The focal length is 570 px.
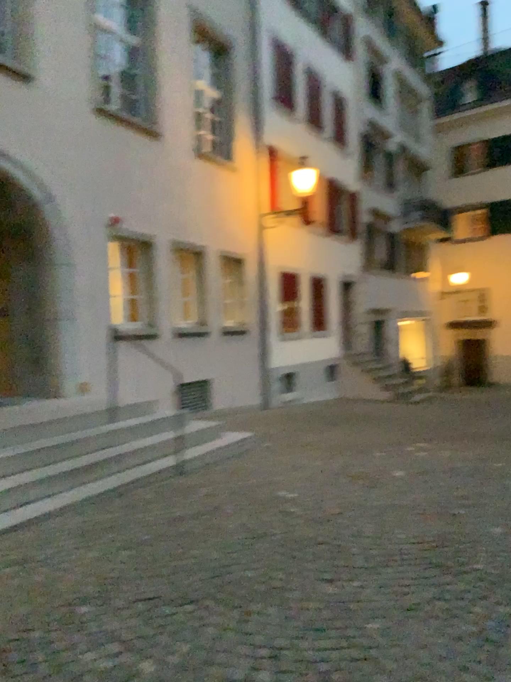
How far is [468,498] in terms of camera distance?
193 inches

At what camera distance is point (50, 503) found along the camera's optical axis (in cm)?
439

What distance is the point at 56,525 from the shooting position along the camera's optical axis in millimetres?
4055

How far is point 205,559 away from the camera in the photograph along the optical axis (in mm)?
3562

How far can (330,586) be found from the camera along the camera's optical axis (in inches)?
127

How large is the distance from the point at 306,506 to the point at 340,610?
5.78 feet

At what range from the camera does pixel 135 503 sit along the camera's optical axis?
4.59 meters

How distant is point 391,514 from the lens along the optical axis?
4.52m

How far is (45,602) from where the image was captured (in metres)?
2.93

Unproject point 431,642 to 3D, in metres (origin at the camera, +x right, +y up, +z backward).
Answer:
(0.83, -1.44, -2.67)

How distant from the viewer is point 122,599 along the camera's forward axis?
2.99 meters

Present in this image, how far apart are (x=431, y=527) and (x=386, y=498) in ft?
2.41

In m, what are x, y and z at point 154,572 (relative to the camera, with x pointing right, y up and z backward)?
(-0.59, -1.40, -3.34)

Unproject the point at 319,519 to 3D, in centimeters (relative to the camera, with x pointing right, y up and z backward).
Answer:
(50, -144, -440)
